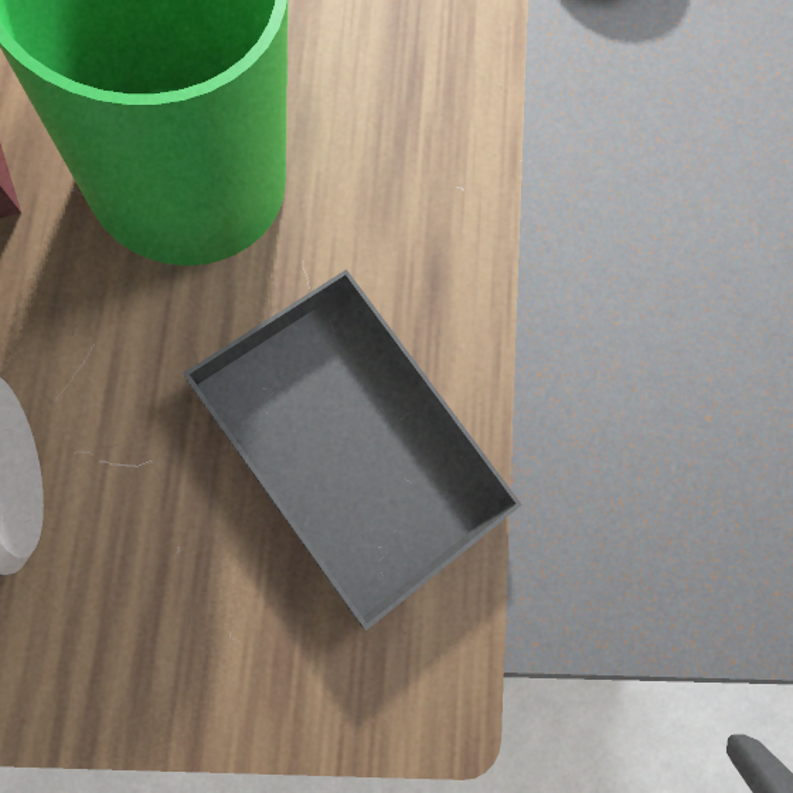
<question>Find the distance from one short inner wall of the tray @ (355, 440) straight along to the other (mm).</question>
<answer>~106 mm</answer>
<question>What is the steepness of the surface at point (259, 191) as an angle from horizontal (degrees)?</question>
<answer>~90°</answer>
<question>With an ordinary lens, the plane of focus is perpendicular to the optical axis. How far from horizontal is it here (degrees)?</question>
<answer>~15°</answer>
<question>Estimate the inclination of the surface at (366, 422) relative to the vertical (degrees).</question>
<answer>~90°</answer>
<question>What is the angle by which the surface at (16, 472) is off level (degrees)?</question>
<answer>~90°</answer>
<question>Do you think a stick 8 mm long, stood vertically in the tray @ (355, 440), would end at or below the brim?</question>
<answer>yes</answer>
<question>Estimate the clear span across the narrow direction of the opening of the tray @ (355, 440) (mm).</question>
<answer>~68 mm</answer>
